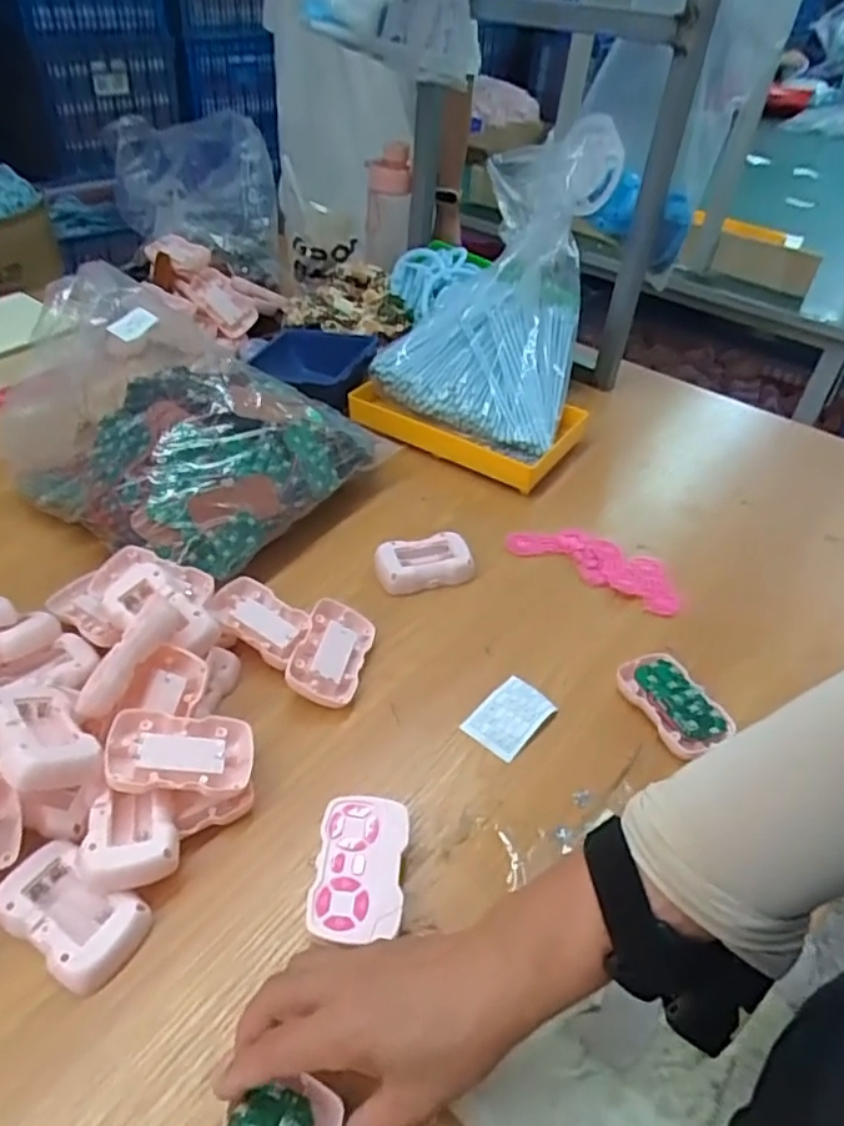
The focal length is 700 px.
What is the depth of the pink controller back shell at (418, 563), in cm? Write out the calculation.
Endpoints: (375, 572), (472, 555)
True span: about 9.4 cm
Apparent span = sqrt((472 - 375)^2 + (572 - 555)^2) = 98 px
Depth = focal length * true span / apparent span = 700 * 9.4 / 98 = 67.1 cm
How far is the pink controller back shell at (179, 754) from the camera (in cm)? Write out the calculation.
Endpoints: (104, 750), (254, 759)
True span: about 10.0 cm
Apparent span = sqrt((254 - 104)^2 + (759 - 750)^2) = 150 px
Depth = focal length * true span / apparent span = 700 * 10.0 / 150 = 46.7 cm
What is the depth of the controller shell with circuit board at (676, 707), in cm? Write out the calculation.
Endpoints: (635, 659), (710, 748)
True span: about 9.3 cm
Apparent span = sqrt((710 - 635)^2 + (748 - 659)^2) = 116 px
Depth = focal length * true span / apparent span = 700 * 9.3 / 116 = 56.1 cm
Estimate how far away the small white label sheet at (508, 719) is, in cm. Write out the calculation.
Endpoints: (535, 687), (482, 747)
True span: about 6.3 cm
Apparent span = sqrt((535 - 482)^2 + (747 - 687)^2) = 80 px
Depth = focal length * true span / apparent span = 700 * 6.3 / 80 = 55.1 cm
